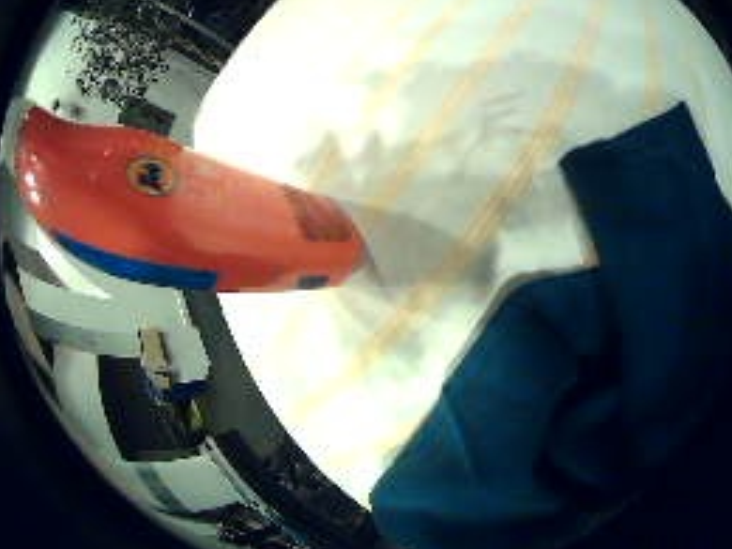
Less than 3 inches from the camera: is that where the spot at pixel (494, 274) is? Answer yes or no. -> No
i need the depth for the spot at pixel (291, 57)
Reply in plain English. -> In camera coordinates, the spot at pixel (291, 57) has a depth of 8.3 inches.
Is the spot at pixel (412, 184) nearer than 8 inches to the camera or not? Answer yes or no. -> Yes
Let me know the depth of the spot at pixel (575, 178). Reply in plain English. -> In this image, the depth of the spot at pixel (575, 178) is roughly 2.5 inches.
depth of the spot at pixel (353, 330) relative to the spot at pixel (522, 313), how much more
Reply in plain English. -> The spot at pixel (353, 330) is more remote from the camera than the spot at pixel (522, 313) by 3.0 inches.
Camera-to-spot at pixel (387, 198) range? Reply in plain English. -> The spot at pixel (387, 198) is at a depth of 5.5 inches.
